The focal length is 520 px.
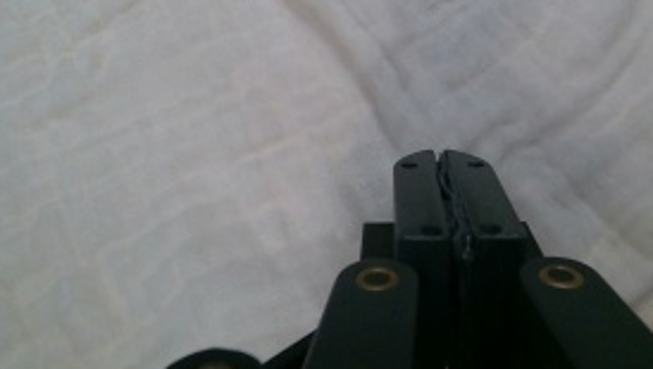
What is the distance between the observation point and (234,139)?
128 mm

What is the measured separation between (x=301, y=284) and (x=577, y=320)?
6.6 centimetres

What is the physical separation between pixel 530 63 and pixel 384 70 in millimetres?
35

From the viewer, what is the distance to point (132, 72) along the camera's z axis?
139 mm

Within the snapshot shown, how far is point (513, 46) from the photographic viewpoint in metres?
0.120

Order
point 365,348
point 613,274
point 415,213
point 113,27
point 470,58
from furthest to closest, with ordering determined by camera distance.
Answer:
1. point 113,27
2. point 470,58
3. point 613,274
4. point 415,213
5. point 365,348

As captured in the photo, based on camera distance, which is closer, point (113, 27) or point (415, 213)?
point (415, 213)

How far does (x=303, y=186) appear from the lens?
12.1cm

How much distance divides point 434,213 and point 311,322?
0.045 meters

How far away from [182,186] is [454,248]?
2.87 inches

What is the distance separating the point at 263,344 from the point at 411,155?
51 millimetres

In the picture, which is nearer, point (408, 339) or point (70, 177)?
point (408, 339)

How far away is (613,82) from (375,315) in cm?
8.8

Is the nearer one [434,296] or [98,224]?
[434,296]

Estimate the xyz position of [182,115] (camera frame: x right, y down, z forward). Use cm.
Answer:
(-3.5, -1.7, 13.2)

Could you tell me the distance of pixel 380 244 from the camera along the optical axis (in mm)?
83

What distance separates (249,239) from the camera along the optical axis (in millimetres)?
119

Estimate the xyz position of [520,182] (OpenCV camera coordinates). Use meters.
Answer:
(0.043, 0.000, 0.110)

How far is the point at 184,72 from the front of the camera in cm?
13.6

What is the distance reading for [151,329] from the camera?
0.118 meters

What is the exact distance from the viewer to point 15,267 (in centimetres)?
12.9

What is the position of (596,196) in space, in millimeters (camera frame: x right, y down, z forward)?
(59, 3, 106)

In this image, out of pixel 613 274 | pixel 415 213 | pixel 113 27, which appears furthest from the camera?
pixel 113 27
